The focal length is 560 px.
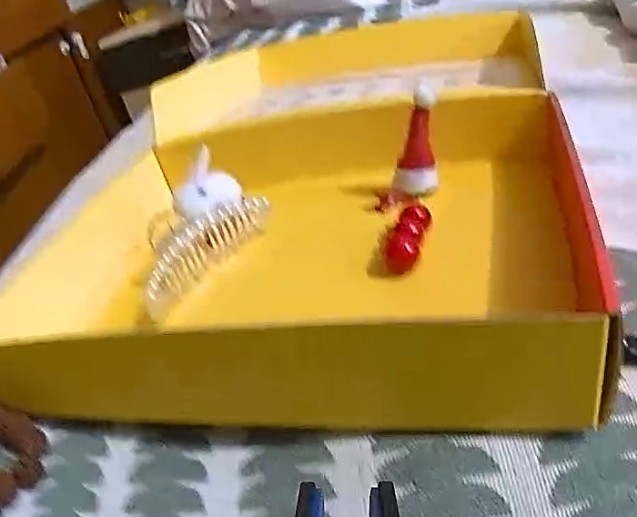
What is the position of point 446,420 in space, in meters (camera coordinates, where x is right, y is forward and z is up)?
(0.049, 0.204, -0.061)

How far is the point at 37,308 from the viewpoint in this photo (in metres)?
0.340

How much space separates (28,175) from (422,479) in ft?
4.224

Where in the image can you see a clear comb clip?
(204, 254)

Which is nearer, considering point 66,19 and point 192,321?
point 192,321

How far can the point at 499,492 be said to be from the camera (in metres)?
0.186

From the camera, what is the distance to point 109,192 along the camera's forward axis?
0.416 m

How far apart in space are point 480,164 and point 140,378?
0.923 ft

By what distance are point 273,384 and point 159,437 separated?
0.093m

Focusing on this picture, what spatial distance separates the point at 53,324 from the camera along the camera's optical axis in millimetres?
351

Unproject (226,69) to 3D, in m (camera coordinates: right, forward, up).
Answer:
(-0.102, 0.597, 0.211)

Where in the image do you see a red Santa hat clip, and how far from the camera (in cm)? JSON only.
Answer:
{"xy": [415, 145], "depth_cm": 35.6}

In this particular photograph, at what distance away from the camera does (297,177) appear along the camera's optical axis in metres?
0.449

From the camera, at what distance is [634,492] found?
17.0cm

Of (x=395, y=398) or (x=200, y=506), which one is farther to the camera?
(x=200, y=506)

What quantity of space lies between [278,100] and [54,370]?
0.367 m

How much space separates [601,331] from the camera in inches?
6.41

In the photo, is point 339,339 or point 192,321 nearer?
point 339,339

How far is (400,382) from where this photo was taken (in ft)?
0.653
